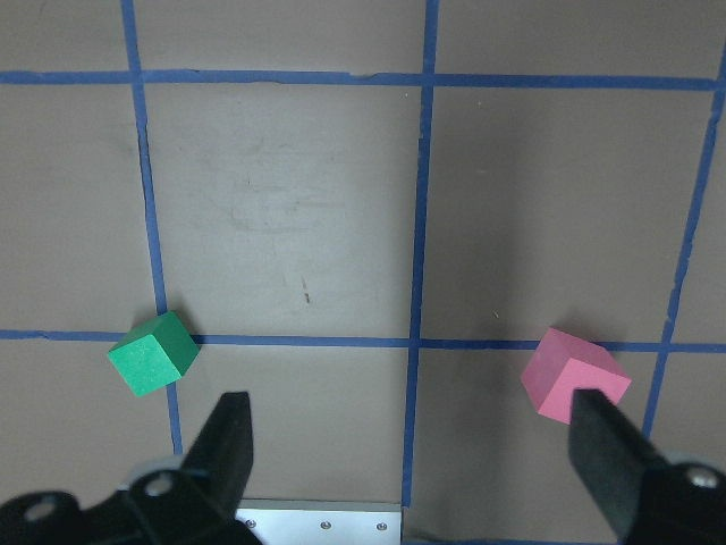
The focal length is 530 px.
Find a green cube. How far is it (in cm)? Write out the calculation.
Pixel: (154, 354)
Opposite edges: (136, 327), (173, 381)
Size in pixels = sqrt((173 - 136)**2 + (381 - 327)**2) = 65 px
Actual size ~ 6.0 cm
Distance = focal length * actual size / size in pixels = 530 * 6.0 / 65 = 48.9 cm
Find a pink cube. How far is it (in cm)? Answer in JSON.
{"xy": [565, 363], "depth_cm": 44.9}
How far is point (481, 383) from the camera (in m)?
0.520
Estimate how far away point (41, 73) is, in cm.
43.2
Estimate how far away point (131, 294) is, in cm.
49.4
